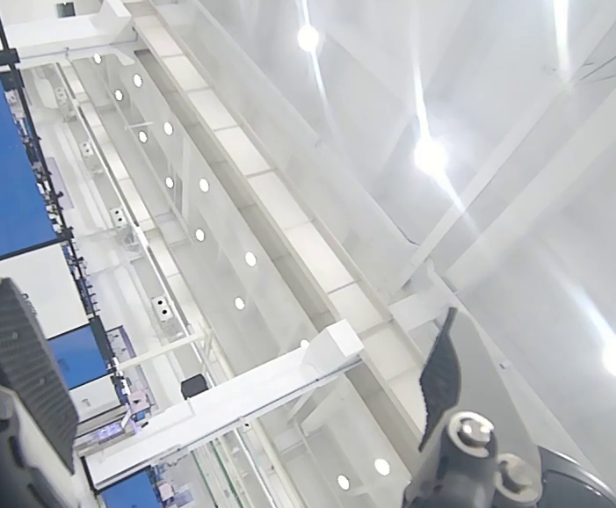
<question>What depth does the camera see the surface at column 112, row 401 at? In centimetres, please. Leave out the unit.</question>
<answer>531.0</answer>
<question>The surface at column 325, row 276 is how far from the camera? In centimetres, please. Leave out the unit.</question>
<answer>630.3</answer>
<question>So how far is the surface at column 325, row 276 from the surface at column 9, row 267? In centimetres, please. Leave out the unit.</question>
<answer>425.5</answer>
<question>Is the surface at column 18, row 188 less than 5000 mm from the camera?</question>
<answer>yes</answer>
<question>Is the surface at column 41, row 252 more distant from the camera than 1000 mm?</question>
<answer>yes</answer>
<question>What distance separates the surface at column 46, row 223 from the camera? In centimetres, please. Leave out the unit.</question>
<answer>287.0</answer>
